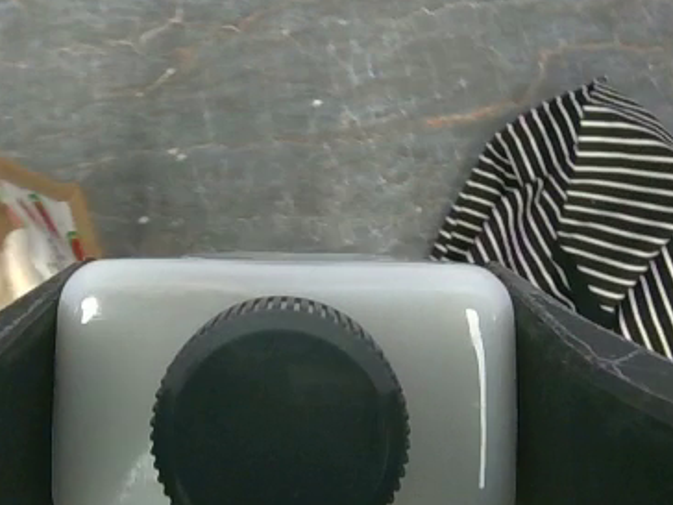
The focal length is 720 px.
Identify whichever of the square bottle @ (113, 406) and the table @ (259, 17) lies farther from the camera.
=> That would be the table.
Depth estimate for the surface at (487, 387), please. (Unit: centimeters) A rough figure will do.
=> 12 cm.
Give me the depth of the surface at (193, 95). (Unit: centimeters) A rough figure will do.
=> Depth: 52 cm.
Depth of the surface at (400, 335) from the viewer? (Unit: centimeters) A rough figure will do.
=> I'd say 11 cm.
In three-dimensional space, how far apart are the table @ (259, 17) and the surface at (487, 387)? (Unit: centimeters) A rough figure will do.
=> Straight line: 46 cm.
